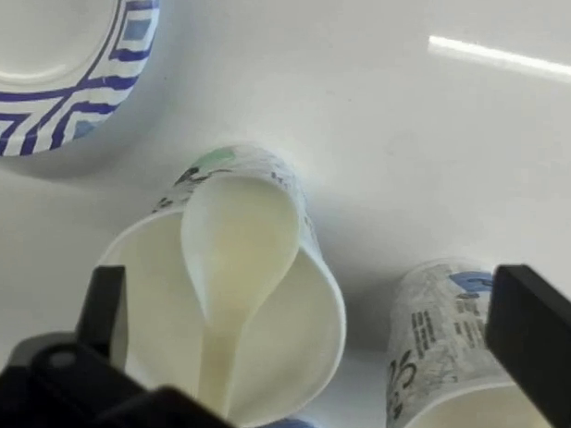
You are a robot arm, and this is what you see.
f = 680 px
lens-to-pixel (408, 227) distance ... 337 millimetres
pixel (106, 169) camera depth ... 327 millimetres
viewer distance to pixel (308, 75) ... 308 millimetres
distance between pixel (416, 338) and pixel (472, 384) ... 50 millimetres
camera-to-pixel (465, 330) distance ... 271 millimetres
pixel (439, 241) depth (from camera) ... 339 millimetres
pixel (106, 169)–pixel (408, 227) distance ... 149 millimetres
